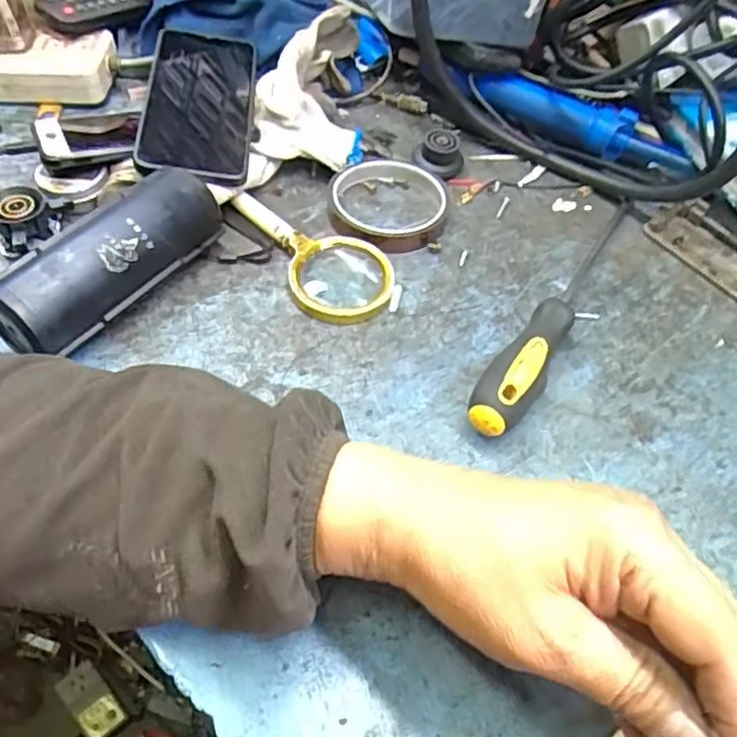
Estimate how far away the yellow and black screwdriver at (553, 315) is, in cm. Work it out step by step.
Edge pixels: (629, 208), (469, 423)
True size across the line of sight ≈ 17.2 cm
Apparent size = √((629 − 469)² + (423 − 208)²) = 268 px
Focal length ≈ 680 px
Depth = focal length × true size / apparent size = 680 × 17.2 / 268 = 43.6 cm
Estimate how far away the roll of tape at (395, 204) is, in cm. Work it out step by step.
Edge pixels: (330, 189), (447, 208)
True size across the line of sight ≈ 8.7 cm
Apparent size = √((447 − 330)² + (208 − 189)²) = 119 px
Depth = focal length × true size / apparent size = 680 × 8.7 / 119 = 49.7 cm
